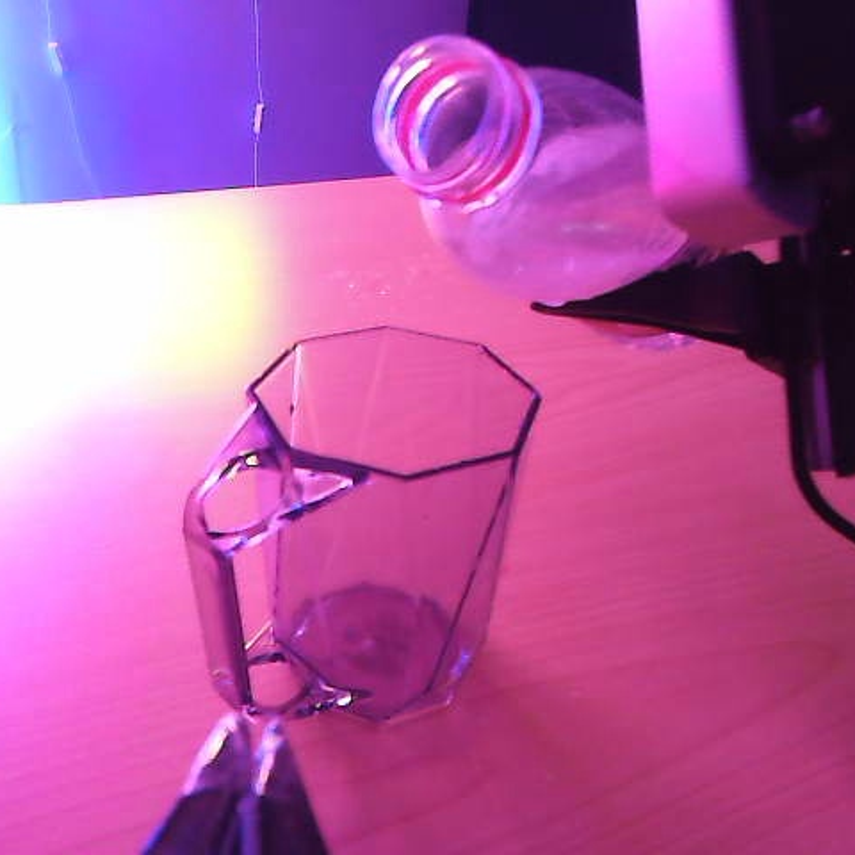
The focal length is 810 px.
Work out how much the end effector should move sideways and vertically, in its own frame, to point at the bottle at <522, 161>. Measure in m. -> 0.052 right, then 0.042 up
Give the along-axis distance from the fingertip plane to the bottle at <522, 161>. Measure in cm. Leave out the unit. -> 13.2
